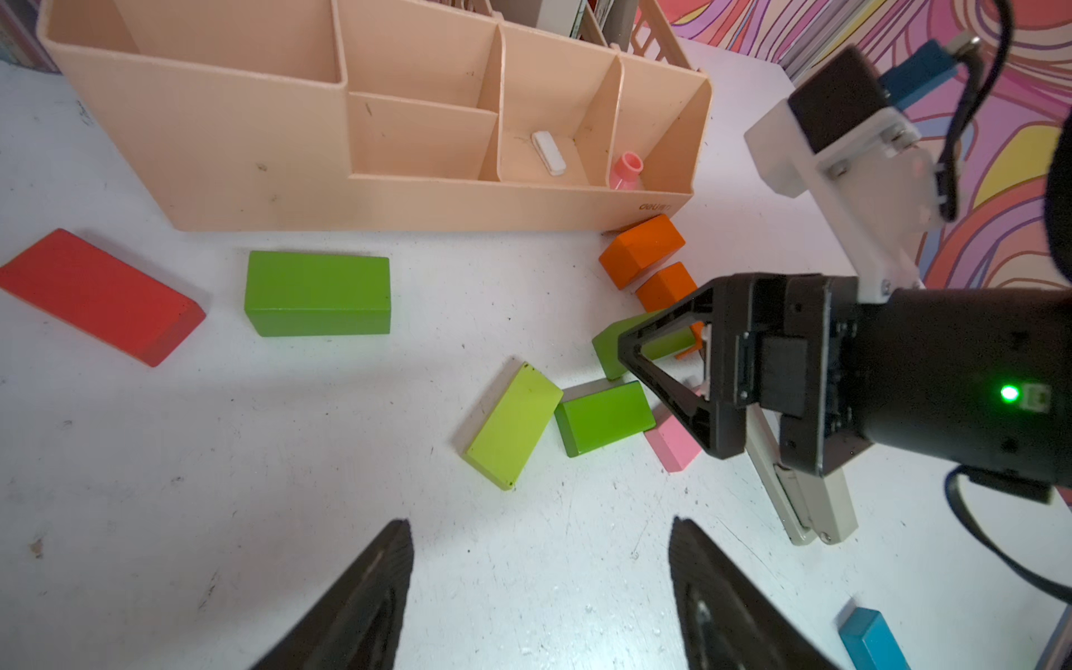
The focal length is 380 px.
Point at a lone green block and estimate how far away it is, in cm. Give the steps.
Location: (316, 294)
Edge pixels: (317, 253), (317, 335)
Size in pixels = 335 - 253 = 82 px
Physical size ≈ 3.8 cm
Distance from the camera = focal length · physical size / size in pixels = 380 · 3.8 / 82 = 17.6 cm
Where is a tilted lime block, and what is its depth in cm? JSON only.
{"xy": [515, 425], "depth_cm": 20.2}
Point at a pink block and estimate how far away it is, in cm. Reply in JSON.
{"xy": [674, 445], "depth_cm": 23.5}
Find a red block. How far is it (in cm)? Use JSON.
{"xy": [99, 297], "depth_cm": 15.6}
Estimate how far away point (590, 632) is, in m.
0.19
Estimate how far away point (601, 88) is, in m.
0.25
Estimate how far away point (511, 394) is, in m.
0.21
